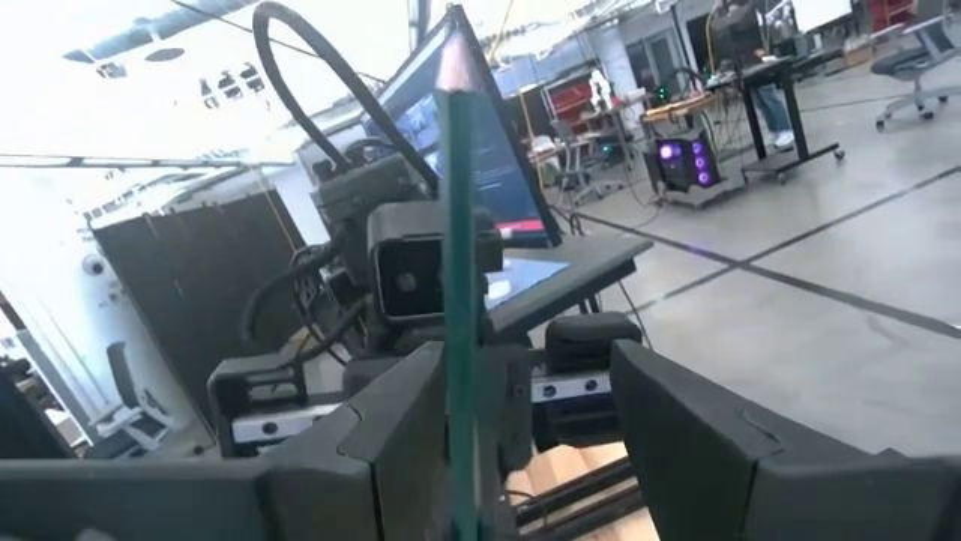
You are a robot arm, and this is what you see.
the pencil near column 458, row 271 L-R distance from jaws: left: 1.6 cm
